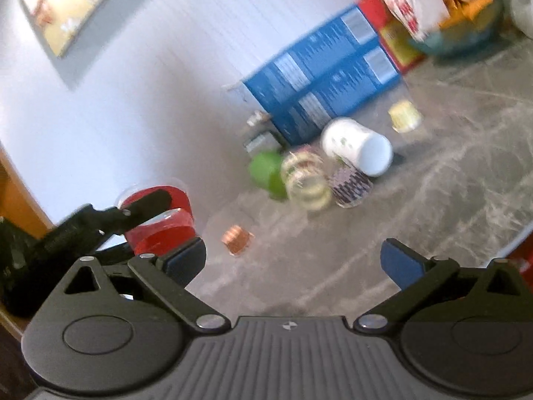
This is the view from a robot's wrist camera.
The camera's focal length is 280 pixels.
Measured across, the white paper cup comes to 0.047 m.
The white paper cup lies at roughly 0.337 m from the camera.
